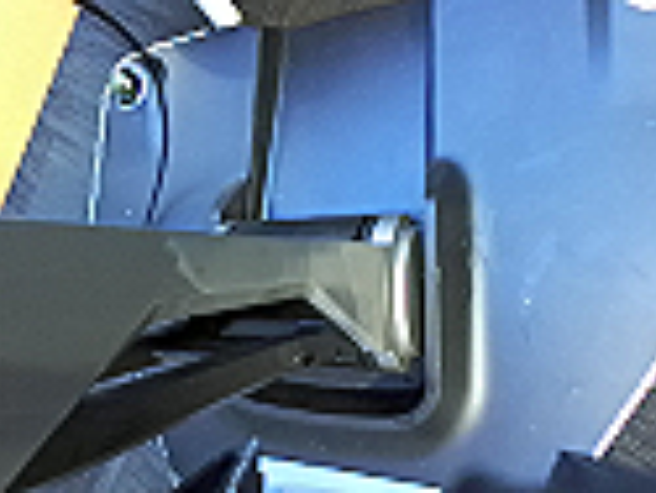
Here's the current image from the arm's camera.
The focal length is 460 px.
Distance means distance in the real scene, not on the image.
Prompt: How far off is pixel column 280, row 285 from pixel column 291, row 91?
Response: Pixel column 291, row 91 and pixel column 280, row 285 are 36.0 cm apart.

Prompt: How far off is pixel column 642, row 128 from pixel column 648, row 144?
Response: Pixel column 648, row 144 and pixel column 642, row 128 are 1.3 cm apart.

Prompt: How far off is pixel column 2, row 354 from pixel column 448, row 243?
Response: Pixel column 448, row 243 and pixel column 2, row 354 are 33.8 cm apart.

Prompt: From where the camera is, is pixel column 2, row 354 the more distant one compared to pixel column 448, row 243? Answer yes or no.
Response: No

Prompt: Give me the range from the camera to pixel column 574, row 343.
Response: The camera sees pixel column 574, row 343 at a depth of 34.8 cm.

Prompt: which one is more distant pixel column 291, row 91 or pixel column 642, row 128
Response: Given pixel column 291, row 91 and pixel column 642, row 128, the farther one from the lens is pixel column 291, row 91.

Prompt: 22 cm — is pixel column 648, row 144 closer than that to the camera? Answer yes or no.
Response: No

